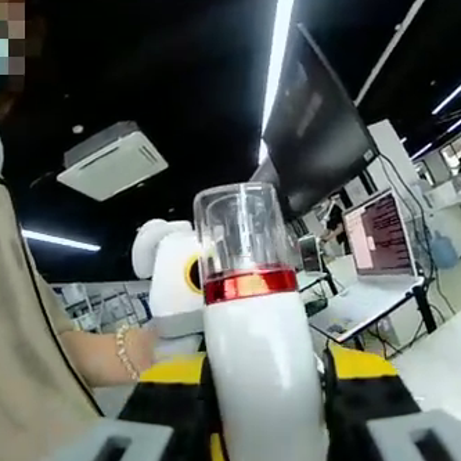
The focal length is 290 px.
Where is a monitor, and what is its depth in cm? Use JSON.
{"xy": [375, 224], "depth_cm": 75.9}
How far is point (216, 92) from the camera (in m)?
2.518
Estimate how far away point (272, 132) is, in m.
0.991
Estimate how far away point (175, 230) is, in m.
0.201
